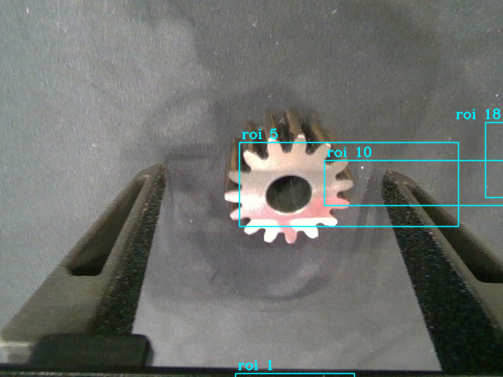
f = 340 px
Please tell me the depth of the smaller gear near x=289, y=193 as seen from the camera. 12.0 cm
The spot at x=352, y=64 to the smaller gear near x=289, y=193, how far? 5.0 cm
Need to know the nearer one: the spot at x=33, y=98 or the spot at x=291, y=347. the spot at x=33, y=98
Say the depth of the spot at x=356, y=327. 19.7 cm
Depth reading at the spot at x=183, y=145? 13.1 cm
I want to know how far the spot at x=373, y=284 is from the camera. 17.8 cm
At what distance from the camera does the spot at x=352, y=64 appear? 11.8 cm
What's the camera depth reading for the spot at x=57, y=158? 13.1 cm
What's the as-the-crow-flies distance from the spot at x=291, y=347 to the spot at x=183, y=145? 14.3 cm
